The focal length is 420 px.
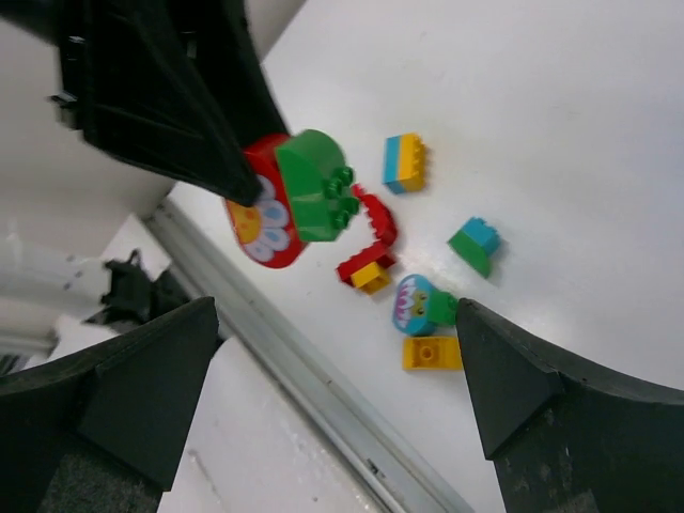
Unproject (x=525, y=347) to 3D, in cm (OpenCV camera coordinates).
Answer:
(4.0, 2.2, 9.7)

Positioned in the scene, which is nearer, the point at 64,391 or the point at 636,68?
the point at 64,391

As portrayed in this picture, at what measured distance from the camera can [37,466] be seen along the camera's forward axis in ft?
0.219

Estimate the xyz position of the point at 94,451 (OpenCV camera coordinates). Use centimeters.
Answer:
(-5.0, 3.8, 8.0)

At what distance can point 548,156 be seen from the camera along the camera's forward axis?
44.3 centimetres

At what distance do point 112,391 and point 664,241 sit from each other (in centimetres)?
43.1

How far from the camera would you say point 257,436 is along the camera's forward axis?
0.502 metres

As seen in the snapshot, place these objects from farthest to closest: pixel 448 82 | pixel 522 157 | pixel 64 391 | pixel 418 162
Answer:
pixel 448 82 > pixel 418 162 > pixel 522 157 > pixel 64 391

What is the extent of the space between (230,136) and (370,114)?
1.431 feet

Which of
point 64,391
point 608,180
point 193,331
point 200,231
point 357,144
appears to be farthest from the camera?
point 200,231

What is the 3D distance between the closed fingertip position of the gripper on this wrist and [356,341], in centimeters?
34.7

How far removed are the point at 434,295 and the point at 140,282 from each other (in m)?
0.383

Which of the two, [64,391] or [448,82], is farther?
[448,82]

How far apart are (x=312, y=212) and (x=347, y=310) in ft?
1.069

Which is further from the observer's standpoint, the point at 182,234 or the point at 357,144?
the point at 182,234

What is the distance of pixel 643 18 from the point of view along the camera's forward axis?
1.448 ft

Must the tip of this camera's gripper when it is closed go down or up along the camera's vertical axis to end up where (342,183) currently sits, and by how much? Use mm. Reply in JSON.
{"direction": "up", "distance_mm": 52}

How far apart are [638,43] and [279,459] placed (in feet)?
1.960

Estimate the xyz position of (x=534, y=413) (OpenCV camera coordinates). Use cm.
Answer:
(3.7, 3.3, 8.5)

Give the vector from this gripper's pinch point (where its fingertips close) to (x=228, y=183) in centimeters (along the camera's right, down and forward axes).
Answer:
(-5.1, -5.1, 4.3)

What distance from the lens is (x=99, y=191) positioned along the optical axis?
761 millimetres

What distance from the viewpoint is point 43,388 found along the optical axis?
0.070m

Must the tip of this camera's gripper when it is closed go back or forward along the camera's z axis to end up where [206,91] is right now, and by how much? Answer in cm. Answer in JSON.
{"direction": "forward", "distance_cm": 3.4}

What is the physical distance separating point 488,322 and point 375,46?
2.016 feet

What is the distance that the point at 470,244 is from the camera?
0.421 metres

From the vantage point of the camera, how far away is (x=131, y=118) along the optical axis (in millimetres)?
191

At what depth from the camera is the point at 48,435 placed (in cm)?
6.8
